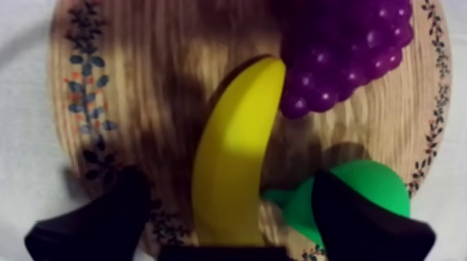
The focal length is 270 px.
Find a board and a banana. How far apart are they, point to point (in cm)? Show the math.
Board: at (139, 69), depth ≈ 12.5 cm
Banana: at (236, 132), depth ≈ 11.6 cm
Offset in the image plane ≈ 5.8 cm
Depth offset = 12.5 - 11.6 = 0.9 cm
Total distance = √(offset in the image plane² + depth offset²) = √(5.8² + 0.9²) = 5.9 cm
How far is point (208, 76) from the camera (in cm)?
13.9
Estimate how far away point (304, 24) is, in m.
0.125
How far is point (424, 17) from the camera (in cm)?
17.3
